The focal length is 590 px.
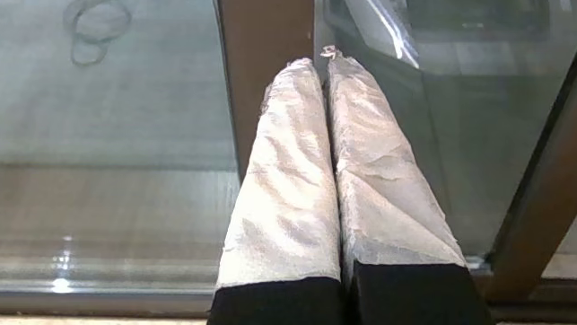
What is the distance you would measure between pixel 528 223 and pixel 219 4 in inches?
24.02

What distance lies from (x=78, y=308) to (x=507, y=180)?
0.703 metres

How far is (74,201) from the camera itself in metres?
0.810

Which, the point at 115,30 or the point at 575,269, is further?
the point at 575,269

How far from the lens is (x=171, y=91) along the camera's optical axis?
62.5 cm

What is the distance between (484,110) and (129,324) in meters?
0.658

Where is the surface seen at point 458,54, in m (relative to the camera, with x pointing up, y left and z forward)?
(0.115, -0.180, 0.612)

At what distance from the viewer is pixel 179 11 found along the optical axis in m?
0.530

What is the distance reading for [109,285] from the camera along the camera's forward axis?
965 millimetres

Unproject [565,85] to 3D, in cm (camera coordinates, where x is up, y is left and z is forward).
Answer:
(8.7, -31.1, 65.1)

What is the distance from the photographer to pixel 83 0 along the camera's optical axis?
524 millimetres

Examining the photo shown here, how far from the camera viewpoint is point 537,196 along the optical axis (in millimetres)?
814

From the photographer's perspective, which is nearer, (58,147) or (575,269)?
(58,147)

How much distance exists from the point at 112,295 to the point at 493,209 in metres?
0.616

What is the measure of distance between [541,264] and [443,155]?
1.092 feet

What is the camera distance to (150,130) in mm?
681

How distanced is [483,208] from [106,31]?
591 millimetres

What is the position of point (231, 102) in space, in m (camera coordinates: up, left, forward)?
(0.062, 0.058, 0.592)

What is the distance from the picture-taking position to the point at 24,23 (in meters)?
0.547

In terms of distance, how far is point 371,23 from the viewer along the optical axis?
56.9 cm
